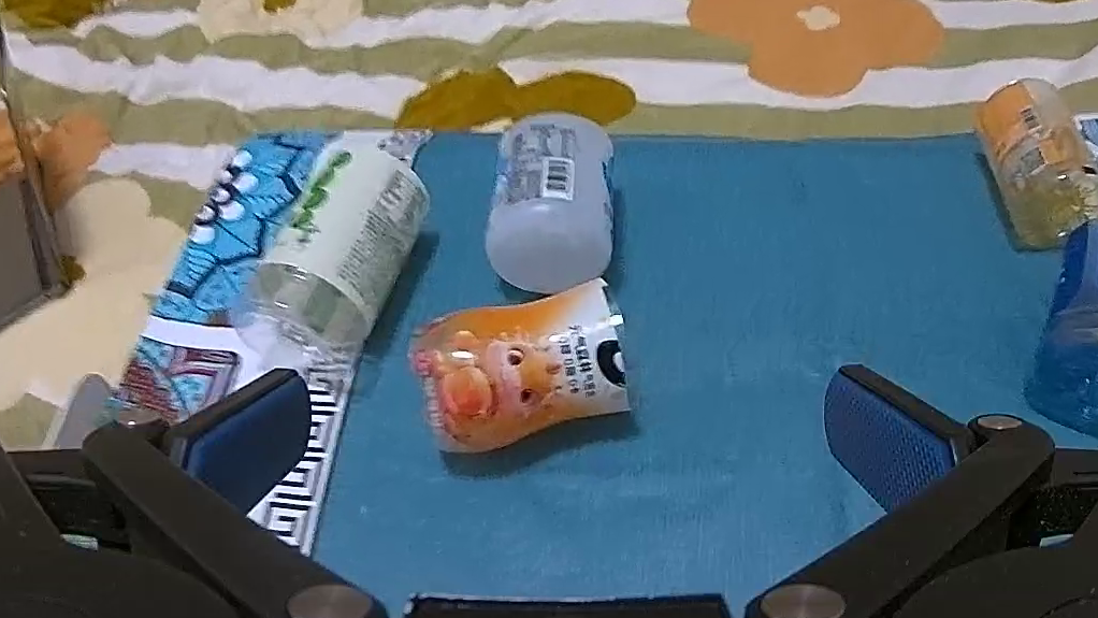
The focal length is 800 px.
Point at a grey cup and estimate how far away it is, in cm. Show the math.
Position in the image: (552, 215)
Opposite edges: (490, 204), (612, 204)
Size in the image = 612 - 490 = 122 px
Actual size ≈ 5.8 cm
Distance from the camera = focal length * actual size / size in the image = 800 * 5.8 / 122 = 38.0 cm
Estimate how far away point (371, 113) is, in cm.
83.3
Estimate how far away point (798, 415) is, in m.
0.342
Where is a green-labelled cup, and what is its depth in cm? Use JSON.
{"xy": [344, 243], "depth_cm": 36.1}
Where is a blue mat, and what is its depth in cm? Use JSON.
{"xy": [799, 285], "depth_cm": 39.4}
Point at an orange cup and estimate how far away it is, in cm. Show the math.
Position in the image: (524, 377)
Opposite edges: (425, 396), (621, 337)
Size in the image = sqrt((621 - 425)^2 + (396 - 337)^2) = 205 px
Actual size ≈ 8.1 cm
Distance from the camera = focal length * actual size / size in the image = 800 * 8.1 / 205 = 31.6 cm
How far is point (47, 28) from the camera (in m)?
0.988
